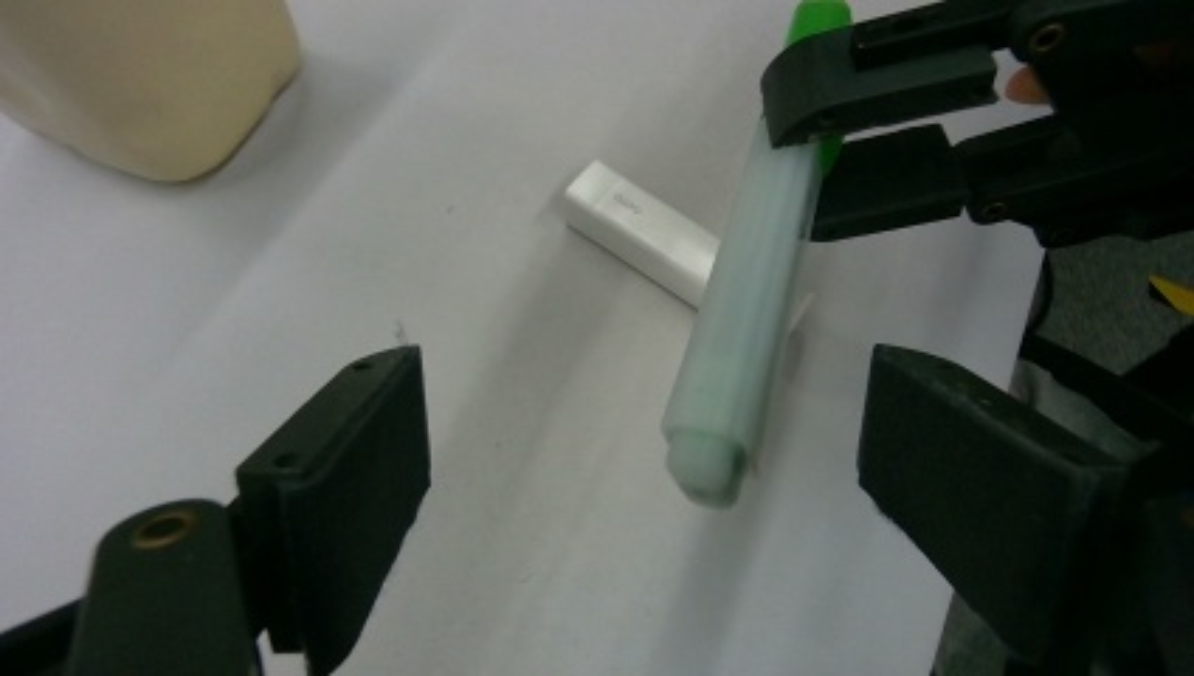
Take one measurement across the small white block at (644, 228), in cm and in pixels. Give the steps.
True size ≈ 2.3 cm
Edges: (624, 260), (661, 204)
Size in pixels = sqrt((661 - 624)^2 + (260 - 204)^2) = 67 px
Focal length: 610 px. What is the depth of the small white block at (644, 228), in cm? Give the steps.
Depth = focal length * true size / size in pixels = 610 * 2.3 / 67 = 20.9 cm
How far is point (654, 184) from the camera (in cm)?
23.7
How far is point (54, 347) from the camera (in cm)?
19.7
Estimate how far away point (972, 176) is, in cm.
14.2
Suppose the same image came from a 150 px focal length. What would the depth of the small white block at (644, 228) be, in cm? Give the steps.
Depth = focal length * true size / size in pixels = 150 * 2.3 / 67 = 5.1 cm
